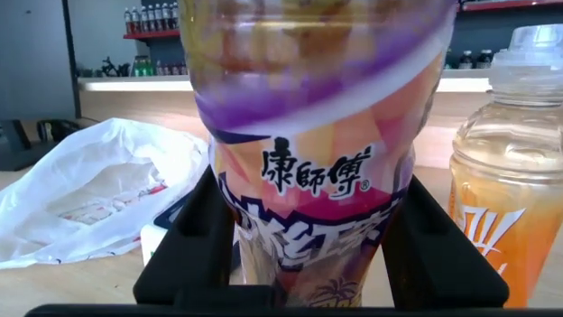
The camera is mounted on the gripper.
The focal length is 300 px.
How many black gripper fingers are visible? Two
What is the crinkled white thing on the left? It is a plastic bag.
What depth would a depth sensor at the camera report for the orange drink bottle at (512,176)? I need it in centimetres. 16.6
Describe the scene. A black gripper is around a colorful drink container with Chinese writing on its label. A crumpled white plastic bag lies to the left and a clear bottle of orange liquid stands to the right. Behind them are a pale wooden counter and shelves holding rows of small bottles.
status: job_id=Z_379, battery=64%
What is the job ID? Z_379
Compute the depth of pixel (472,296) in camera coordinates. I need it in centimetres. 6.5
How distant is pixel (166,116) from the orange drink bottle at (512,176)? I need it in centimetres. 76.5
